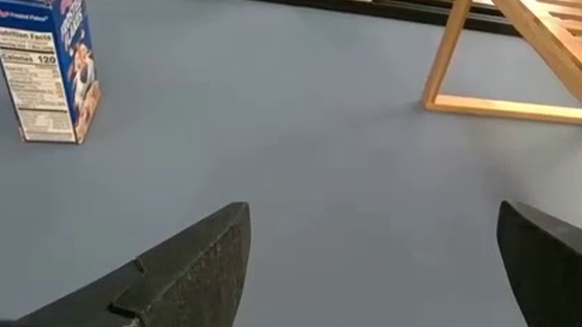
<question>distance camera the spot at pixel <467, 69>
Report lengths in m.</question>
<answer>0.594 m</answer>
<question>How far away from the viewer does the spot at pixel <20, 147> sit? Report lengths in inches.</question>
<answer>15.1 in</answer>
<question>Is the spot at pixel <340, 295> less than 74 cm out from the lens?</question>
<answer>Yes</answer>
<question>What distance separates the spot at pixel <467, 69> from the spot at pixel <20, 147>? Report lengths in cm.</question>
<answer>51.1 cm</answer>
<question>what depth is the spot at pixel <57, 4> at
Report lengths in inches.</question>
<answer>12.8 in</answer>
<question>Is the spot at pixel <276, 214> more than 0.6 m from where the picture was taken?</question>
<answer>No</answer>
